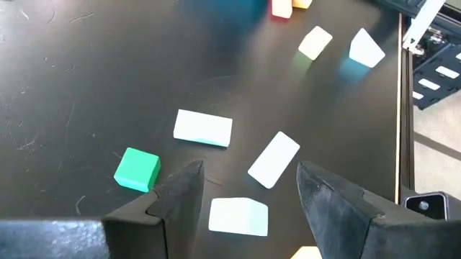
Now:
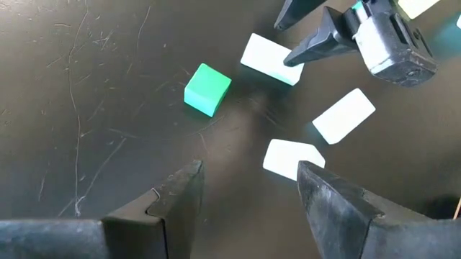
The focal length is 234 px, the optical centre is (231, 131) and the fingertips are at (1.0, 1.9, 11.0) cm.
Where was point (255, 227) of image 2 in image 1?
out of view
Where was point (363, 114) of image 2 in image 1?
[290, 152]
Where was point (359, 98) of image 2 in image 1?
[283, 139]
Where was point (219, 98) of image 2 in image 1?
[149, 177]
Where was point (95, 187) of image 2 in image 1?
out of view
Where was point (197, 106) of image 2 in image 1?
[132, 187]
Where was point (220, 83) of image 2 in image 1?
[149, 161]
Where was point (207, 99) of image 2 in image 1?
[137, 181]
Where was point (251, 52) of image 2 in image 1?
[181, 126]
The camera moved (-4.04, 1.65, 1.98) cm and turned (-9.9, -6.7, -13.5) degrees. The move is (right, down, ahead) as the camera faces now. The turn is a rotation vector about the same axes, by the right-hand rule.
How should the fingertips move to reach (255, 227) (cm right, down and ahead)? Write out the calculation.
In image 1: out of view, so can't triangulate
Depth by eye ≈ 20.5 cm
Right of the camera = (x - centre x) · depth / focal length = (255 - 231) · 20.5 / 234 = 2.1 cm
Down from the camera = (y - centre y) · depth / focal length = (227 - 131) · 20.5 / 234 = 8.4 cm
From the fingertips = (right, down, depth) - fingertips = (2.1, 8.4, 20.5) - (1.0, 1.9, 11.0) = (1.1, 6.5, 9.5) cm
Is that point where the fingertips would close? no
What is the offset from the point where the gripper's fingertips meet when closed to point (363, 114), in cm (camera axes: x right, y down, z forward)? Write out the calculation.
In image 1: (290, 152)
Lens distortion: small
Corrected for the turn = (290, 152) rotated by (9.9, 6.7, 13.5) degrees = (317, 129)
Parallax in x = 317 - 363 = -46 px
Pixels from centre = 317 - 231 = 86 px
Depth = (focal length · move right - pixels from centre · move ahead) / parallax = (234 · (-4.04) - 86 · 1.98) / (-46) = (-945.36 - 170.28) / (-46) = -1115.64 / (-46) = 24.3 cm
Right of the camera = (x - centre x) · depth / focal length = (363 - 231) · 24.3 / 234 = 13.7 cm
Down from the camera = (y - centre y) · depth / focal length = (114 - 131) · 24.3 / 234 = -1.8 cm
From the fingertips = (right, down, depth) - fingertips = (13.7, -1.8, 24.3) - (1.0, 1.9, 11.0) = (12.7, -3.7, 13.3) cm
Is that point where the fingertips would close? no
